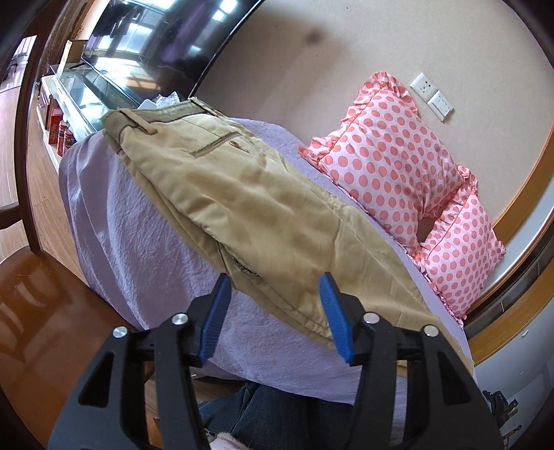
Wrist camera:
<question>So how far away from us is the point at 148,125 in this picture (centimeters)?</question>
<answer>14.2 cm</answer>
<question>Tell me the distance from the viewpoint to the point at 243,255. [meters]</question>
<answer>0.127 m</answer>
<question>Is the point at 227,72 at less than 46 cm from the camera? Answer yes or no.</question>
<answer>no</answer>
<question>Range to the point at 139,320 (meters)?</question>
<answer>0.259 m</answer>
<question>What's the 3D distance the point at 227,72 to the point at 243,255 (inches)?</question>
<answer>32.8 in</answer>
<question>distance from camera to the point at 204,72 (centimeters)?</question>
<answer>52.9 cm</answer>
